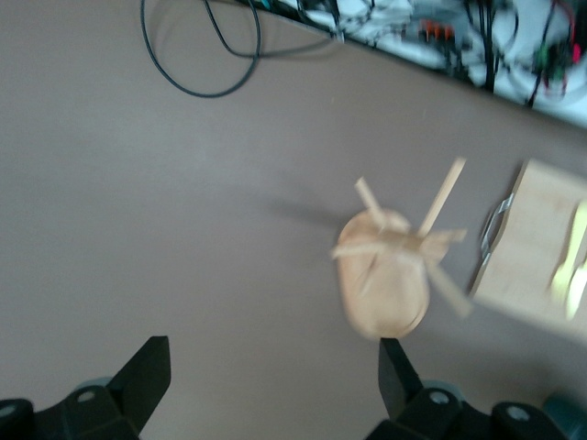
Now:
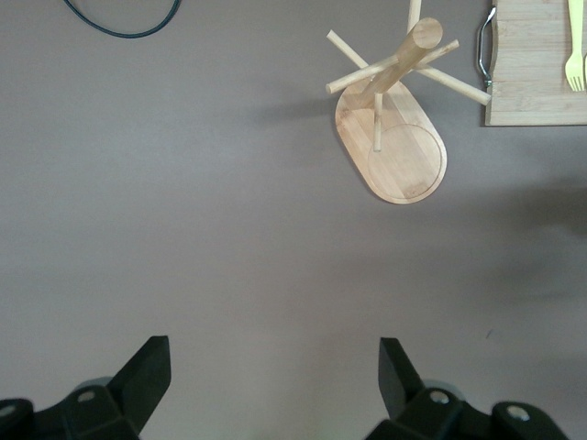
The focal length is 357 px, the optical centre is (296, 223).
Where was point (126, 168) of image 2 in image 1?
[134, 202]
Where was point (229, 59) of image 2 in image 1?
[267, 146]
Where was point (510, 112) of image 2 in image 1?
[496, 290]
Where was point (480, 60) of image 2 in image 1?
[485, 235]
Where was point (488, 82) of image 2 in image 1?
[486, 257]
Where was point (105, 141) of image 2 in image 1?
[126, 171]
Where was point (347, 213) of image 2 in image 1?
[318, 322]
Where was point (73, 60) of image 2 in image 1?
[130, 93]
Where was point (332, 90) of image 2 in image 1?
[336, 252]
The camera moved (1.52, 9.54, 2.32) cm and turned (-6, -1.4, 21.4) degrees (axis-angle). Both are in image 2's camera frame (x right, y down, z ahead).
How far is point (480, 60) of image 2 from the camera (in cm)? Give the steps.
Match in image 1: (485, 235)
Lens distortion: small
With the camera's turn undone = (485, 235) rotated by (6, 1.4, -21.4) degrees = (483, 125)
Disparity in y = 125 − 60 = 65 px
Pixels from centre = 125 − 223 = -98 px
Depth = (focal length × move down − pixels from centre × move ahead) ÷ disparity = (357 × 9.54 − (-98) × 2.32) ÷ 65 = (3405.78 − (-227.36)) ÷ 65 = 3633.14 ÷ 65 = 55.9 cm
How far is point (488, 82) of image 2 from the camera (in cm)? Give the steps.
Match in image 1: (486, 257)
Lens distortion: small
With the camera's turn undone = (486, 257) rotated by (6, 1.4, -21.4) degrees = (491, 146)
Disparity in y = 146 − 82 = 64 px
Pixels from centre = 146 − 223 = -77 px
Depth = (focal length × move down − pixels from centre × move ahead) ÷ disparity = (357 × 9.54 − (-77) × 2.32) ÷ 64 = (3405.78 − (-178.64)) ÷ 64 = 3584.42 ÷ 64 = 56.0 cm
